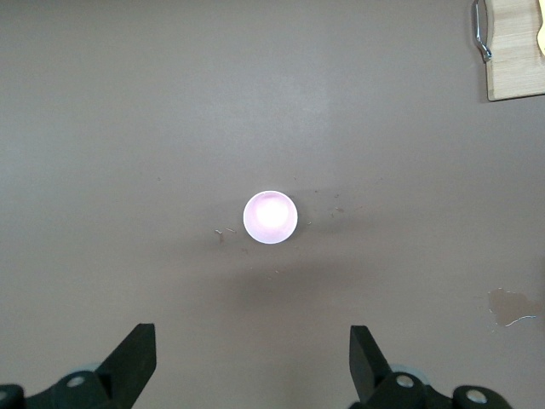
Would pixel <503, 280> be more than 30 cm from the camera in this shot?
yep

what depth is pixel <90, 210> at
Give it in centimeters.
It's 55.5 cm away.

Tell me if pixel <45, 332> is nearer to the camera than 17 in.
nope

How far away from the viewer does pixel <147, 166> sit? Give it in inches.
It's about 21.4 in away.

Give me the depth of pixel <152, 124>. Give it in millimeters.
Maybe 534 mm.

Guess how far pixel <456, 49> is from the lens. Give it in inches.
Approximately 20.1 in.

